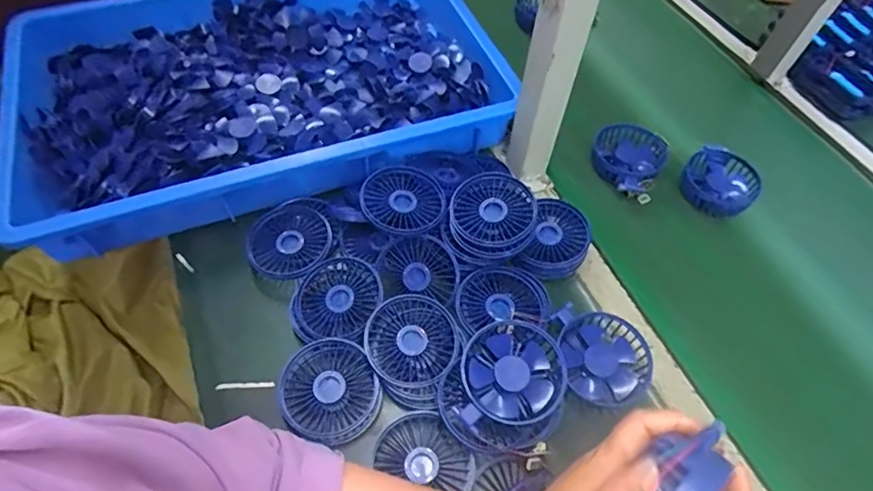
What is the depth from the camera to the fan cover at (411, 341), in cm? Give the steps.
Edges: (363, 340), (460, 340)
Actual size across the view ≈ 9.3 cm
Apparent size = 460 - 363 = 97 px
Focal length ≈ 520 px
Depth = focal length · actual size / apparent size = 520 · 9.3 / 97 = 49.9 cm
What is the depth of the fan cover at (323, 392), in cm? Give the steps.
Edges: (330, 337), (330, 447)
Actual size across the view ≈ 10.2 cm
Apparent size = 447 - 337 = 110 px
Depth = focal length · actual size / apparent size = 520 · 10.2 / 110 = 48.2 cm
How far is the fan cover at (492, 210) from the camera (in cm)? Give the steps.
Edges: (449, 215), (537, 215)
Actual size across the view ≈ 9.0 cm
Apparent size = 537 - 449 = 88 px
Depth = focal length · actual size / apparent size = 520 · 9.0 / 88 = 53.2 cm
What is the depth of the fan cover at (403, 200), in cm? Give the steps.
Edges: (359, 200), (446, 200)
Actual size across the view ≈ 9.1 cm
Apparent size = 446 - 359 = 87 px
Depth = focal length · actual size / apparent size = 520 · 9.1 / 87 = 54.4 cm
